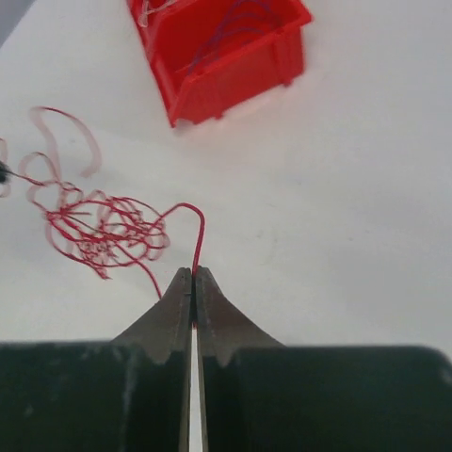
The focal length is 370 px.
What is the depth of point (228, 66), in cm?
37.9
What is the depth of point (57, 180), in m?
0.489
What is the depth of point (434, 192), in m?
0.336
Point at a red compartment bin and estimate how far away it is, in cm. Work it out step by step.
Position in the image: (190, 32)
Opposite edges: (149, 63), (303, 63)
Size in pixels = 303 − 149 = 154 px
Physical size ≈ 18.8 cm
Distance from the camera = focal length × physical size ÷ size in pixels = 370 × 18.8 ÷ 154 = 45.2 cm
